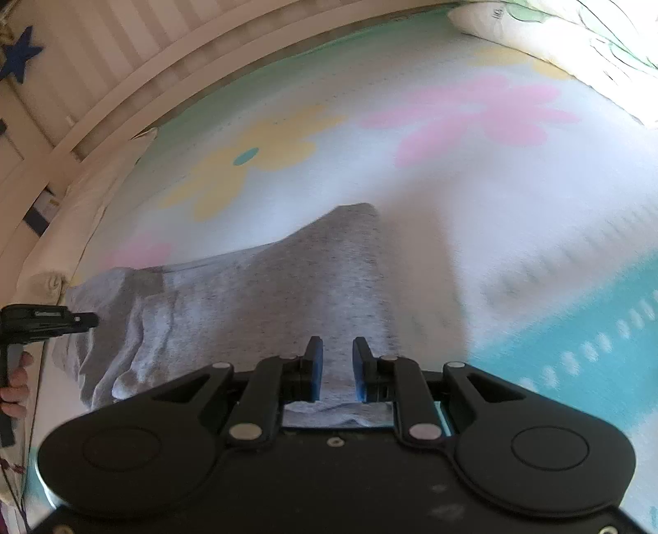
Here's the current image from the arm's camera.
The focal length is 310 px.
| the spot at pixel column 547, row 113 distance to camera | 33 cm |
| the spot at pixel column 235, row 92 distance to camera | 81 cm |
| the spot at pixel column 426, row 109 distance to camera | 42 cm |
